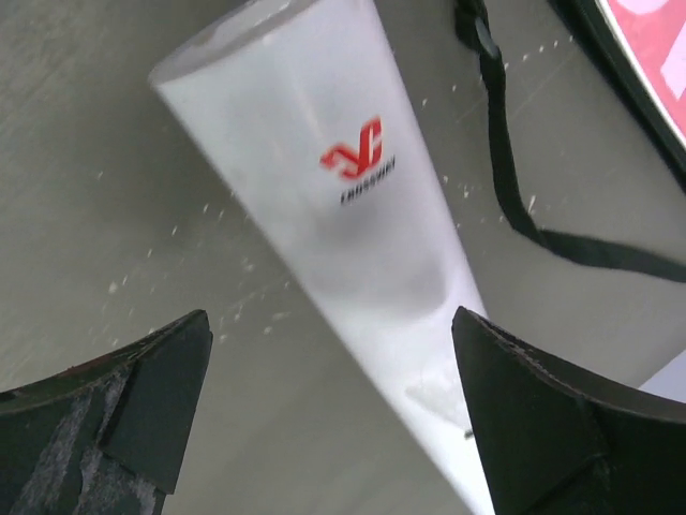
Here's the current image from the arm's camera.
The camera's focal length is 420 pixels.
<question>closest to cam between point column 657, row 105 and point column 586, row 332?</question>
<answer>Out of point column 657, row 105 and point column 586, row 332, closest to the camera is point column 657, row 105.</answer>
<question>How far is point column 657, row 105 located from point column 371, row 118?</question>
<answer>The direct distance between point column 657, row 105 and point column 371, row 118 works out to 193 mm.</answer>
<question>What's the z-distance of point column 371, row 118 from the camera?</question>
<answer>Point column 371, row 118 has a depth from the camera of 115 mm.</answer>
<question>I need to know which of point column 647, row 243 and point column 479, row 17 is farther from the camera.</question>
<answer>Given point column 647, row 243 and point column 479, row 17, the farther one from the lens is point column 647, row 243.</answer>
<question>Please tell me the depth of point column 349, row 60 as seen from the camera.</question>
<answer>Looking through the camera, point column 349, row 60 is about 105 mm away.</answer>
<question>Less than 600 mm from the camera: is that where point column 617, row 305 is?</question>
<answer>Yes</answer>
